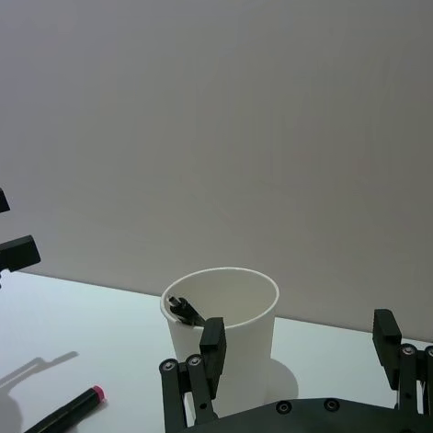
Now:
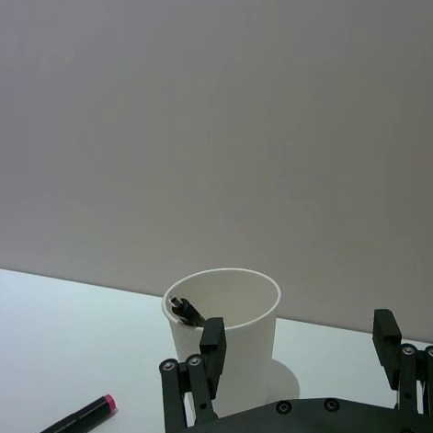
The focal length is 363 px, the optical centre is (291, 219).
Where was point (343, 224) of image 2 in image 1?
[342, 223]
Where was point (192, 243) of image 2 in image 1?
[191, 242]
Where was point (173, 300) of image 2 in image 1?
[171, 299]
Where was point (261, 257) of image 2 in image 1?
[260, 256]
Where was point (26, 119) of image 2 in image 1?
[23, 118]
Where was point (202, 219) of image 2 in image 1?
[201, 218]
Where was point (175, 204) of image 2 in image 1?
[173, 203]
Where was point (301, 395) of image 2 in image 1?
[300, 395]
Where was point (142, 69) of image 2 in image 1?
[139, 67]
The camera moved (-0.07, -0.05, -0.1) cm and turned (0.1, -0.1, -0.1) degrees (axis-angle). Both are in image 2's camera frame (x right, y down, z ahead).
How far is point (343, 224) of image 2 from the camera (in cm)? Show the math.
Match in image 1: (342, 223)
Lens distortion: small
Without the rotation = (342, 223) rotated by (-0.1, 0.1, 0.1) degrees = (343, 224)
Parallax in x = 343 - 343 = 0 px, too small to triangulate
Estimated depth ≈ 37.5 cm
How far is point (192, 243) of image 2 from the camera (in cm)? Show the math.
Match in image 1: (191, 242)
Lens distortion: small
Without the rotation = (191, 242) rotated by (-0.1, 0.1, 0.1) degrees = (192, 242)
Parallax in y = 242 - 243 = -1 px, too small to triangulate
Estimated depth ≈ 43.7 cm
